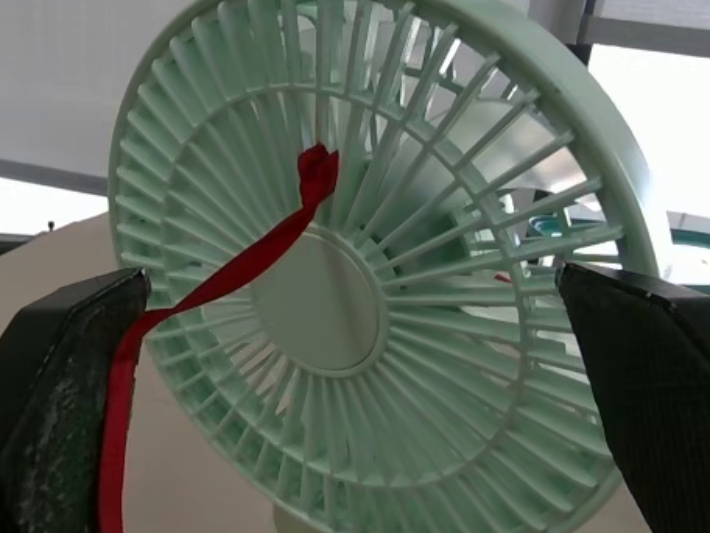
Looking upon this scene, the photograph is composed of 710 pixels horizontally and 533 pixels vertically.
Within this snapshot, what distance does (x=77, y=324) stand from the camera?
0.07m

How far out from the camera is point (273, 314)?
0.17 metres

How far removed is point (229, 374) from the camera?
0.623 ft

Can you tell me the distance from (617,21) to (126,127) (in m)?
0.69

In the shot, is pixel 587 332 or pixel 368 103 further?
pixel 368 103

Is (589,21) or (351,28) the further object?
(589,21)

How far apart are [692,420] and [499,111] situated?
0.07 m

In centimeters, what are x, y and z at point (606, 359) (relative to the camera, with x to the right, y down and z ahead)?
(3.7, 1.3, 9.1)

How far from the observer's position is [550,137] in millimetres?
120

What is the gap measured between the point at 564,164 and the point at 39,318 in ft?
0.31

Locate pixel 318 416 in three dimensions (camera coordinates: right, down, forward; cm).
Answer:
(-1.1, 4.3, 17.7)

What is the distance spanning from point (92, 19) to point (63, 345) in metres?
0.86

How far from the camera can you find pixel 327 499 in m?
0.18

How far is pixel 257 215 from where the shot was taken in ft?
0.54

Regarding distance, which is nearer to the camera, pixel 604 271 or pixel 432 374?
pixel 604 271

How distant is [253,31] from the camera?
14.1cm

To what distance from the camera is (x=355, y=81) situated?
13.2cm

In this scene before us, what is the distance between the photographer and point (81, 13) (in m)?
0.79

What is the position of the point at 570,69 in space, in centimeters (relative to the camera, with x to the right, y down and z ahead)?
(3.9, -3.6, 11.2)

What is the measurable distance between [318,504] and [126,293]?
4.60 inches

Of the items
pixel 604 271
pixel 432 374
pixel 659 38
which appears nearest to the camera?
pixel 604 271

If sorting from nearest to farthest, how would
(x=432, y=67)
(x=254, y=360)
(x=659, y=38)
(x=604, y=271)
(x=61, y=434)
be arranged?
1. (x=61, y=434)
2. (x=604, y=271)
3. (x=432, y=67)
4. (x=254, y=360)
5. (x=659, y=38)

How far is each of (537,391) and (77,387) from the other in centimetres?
9.6
